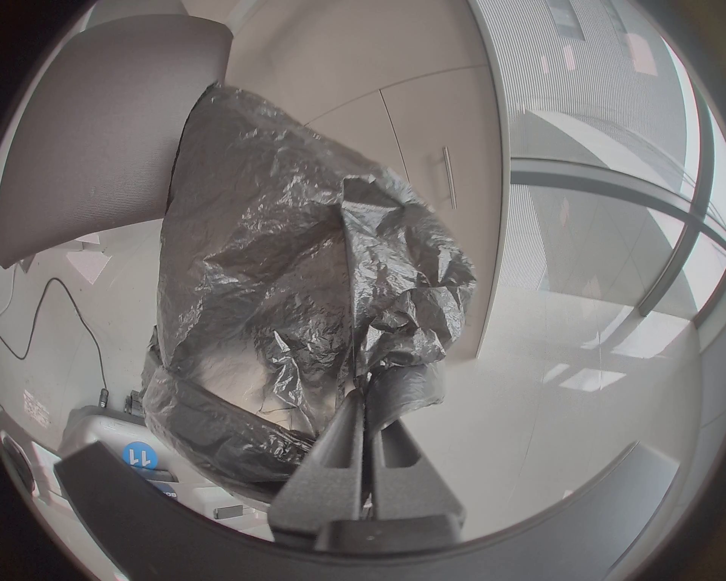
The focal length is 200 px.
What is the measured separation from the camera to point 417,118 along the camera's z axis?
31.3 cm

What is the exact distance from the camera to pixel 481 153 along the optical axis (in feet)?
1.008

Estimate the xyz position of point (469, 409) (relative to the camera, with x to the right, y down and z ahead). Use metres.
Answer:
(0.563, 0.615, 0.841)

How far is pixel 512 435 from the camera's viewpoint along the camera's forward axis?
66.0 centimetres

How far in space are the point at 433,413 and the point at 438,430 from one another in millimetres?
97

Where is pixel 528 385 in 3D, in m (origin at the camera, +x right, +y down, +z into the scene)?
(0.879, 0.498, 0.770)

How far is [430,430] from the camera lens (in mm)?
855

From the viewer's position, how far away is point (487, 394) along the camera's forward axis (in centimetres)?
84.6

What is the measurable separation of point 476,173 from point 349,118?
321 millimetres

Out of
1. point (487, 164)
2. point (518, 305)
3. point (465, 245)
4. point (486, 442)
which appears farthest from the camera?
point (518, 305)

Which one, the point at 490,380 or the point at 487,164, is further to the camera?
the point at 490,380

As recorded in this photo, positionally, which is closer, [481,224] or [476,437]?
[481,224]

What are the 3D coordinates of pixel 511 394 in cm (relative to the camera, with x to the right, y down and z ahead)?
(77.8, 54.0, 78.7)

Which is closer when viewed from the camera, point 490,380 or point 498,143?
point 498,143

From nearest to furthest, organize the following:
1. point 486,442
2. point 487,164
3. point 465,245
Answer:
1. point 487,164
2. point 465,245
3. point 486,442

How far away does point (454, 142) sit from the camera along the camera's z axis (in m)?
0.319

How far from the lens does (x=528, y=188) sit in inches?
23.48

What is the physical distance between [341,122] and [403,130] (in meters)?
0.159

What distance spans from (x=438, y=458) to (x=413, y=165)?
1.216 meters

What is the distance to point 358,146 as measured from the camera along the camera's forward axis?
42.5cm

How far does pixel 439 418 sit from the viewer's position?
873 millimetres

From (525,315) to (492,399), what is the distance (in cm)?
56.1

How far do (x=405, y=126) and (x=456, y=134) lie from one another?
11.1 centimetres
